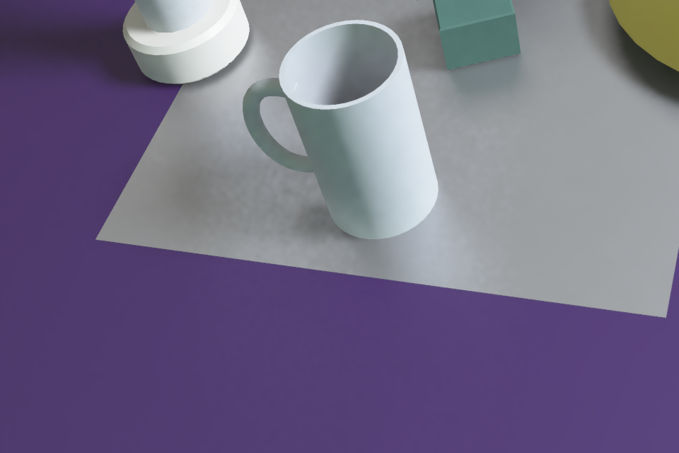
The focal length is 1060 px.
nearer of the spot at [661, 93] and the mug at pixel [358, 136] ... the mug at pixel [358, 136]
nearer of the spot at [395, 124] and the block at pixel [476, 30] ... the spot at [395, 124]
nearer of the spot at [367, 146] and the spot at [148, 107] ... the spot at [367, 146]
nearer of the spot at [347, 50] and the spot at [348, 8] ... the spot at [347, 50]
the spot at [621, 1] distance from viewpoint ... 67 cm
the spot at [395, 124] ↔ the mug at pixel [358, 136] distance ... 2 cm
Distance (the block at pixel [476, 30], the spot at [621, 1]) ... 9 cm
